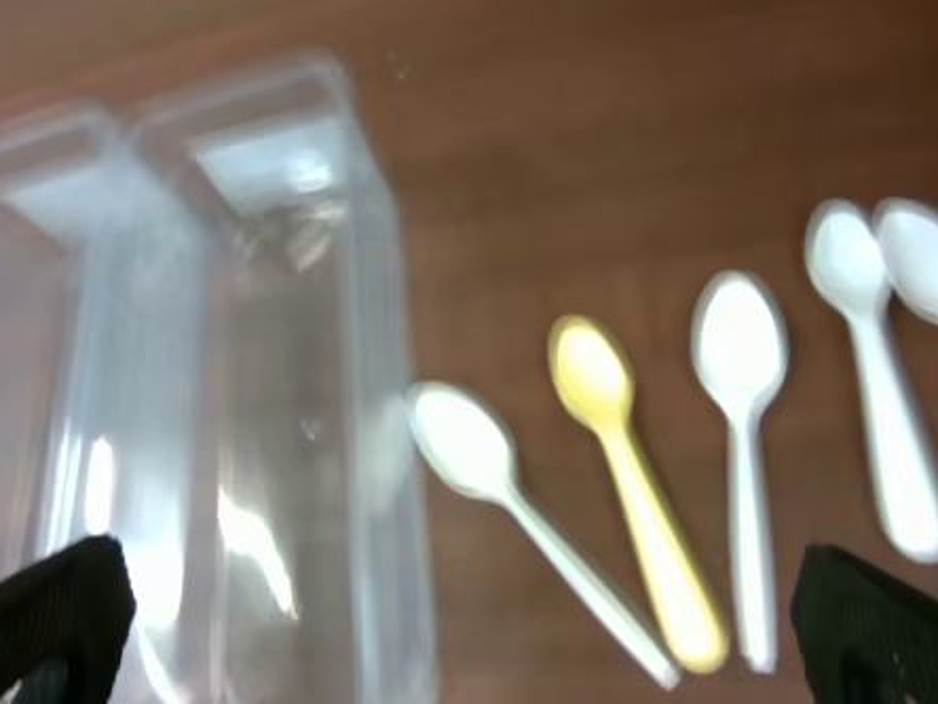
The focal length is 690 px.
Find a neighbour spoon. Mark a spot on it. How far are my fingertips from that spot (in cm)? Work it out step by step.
Where the fingertips would meet: pixel (459, 572), depth ≈ 9.5 cm
Neighbour spoon: pixel (463, 440), depth ≈ 34.4 cm
Ahead = object depth - fingertip depth = 34.4 - 9.5 = 24.9 cm
Right of the fingertips ≈ 0.2 cm
Down from the fingertips ≈ 2.5 cm
Total distance = sqrt(ahead^2 + right^2 + down^2) = sqrt(24.9^2 + 0.2^2 + 2.5^2) = 25.0 cm
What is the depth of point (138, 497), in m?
0.38
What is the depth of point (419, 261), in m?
0.40
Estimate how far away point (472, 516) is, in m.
0.33
